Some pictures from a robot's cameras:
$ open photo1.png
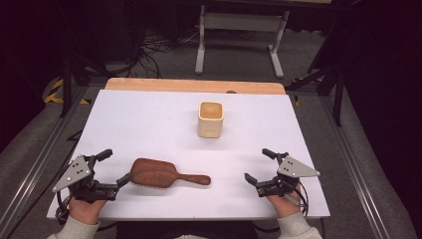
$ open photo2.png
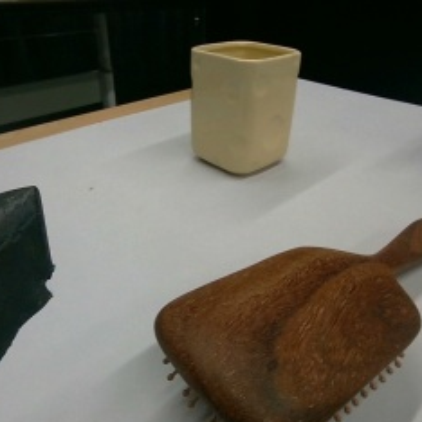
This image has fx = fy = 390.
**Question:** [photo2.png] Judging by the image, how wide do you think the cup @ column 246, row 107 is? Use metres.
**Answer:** roughly 0.096 metres

